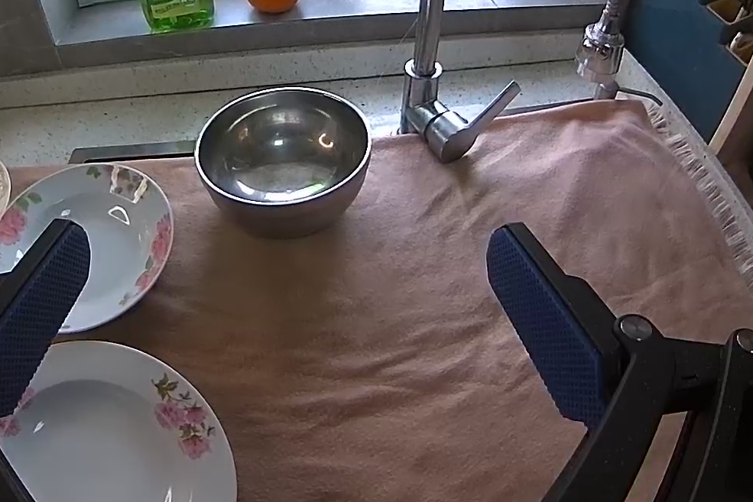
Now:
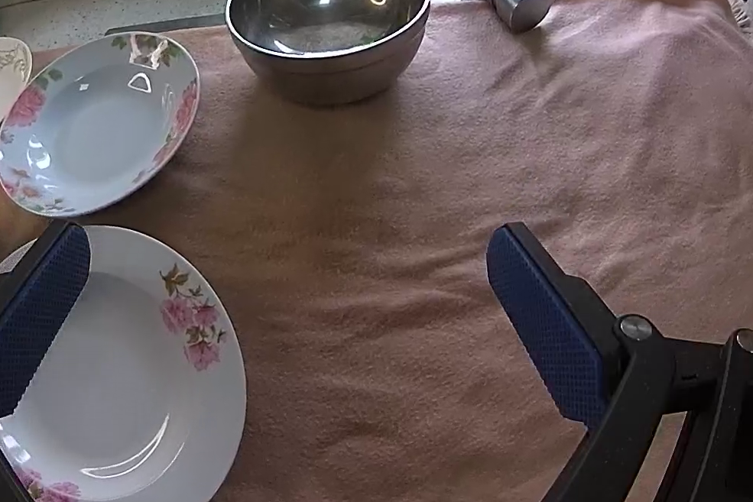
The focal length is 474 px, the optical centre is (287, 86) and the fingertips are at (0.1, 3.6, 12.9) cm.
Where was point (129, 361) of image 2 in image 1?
[128, 454]
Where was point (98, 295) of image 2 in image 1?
[95, 398]
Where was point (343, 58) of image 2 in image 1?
[299, 205]
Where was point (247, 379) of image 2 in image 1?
[235, 465]
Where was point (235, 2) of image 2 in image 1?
[201, 148]
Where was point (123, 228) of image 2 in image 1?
[114, 343]
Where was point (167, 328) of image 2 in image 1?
[161, 426]
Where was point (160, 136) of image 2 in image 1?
[140, 263]
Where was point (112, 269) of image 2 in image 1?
[108, 378]
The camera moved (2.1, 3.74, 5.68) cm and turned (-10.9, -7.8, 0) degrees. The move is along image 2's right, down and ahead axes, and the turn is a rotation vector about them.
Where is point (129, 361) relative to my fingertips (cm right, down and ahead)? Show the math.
Match in image 1: (128, 454)
Lens distortion: too large to triangulate
Depth by eye ≈ 22.9 cm
Right of the camera ≈ -9.1 cm
Down from the camera ≈ 15.8 cm
From the fingertips = (right, down, depth) − fingertips = (-9.1, 15.8, 22.9) − (0.1, 3.6, 12.9) = (-9.2, 12.2, 10.0) cm
Would closing now pinch that exact spot? no
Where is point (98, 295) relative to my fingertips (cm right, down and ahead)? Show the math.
Match in image 1: (95, 398)
Lens distortion: too large to triangulate
Depth by eye ≈ 25.4 cm
Right of the camera ≈ -11.6 cm
Down from the camera ≈ 12.8 cm
From the fingertips = (right, down, depth) − fingertips = (-11.6, 12.8, 25.4) − (0.1, 3.6, 12.9) = (-11.7, 9.2, 12.5) cm
Would closing now pinch that exact spot? no
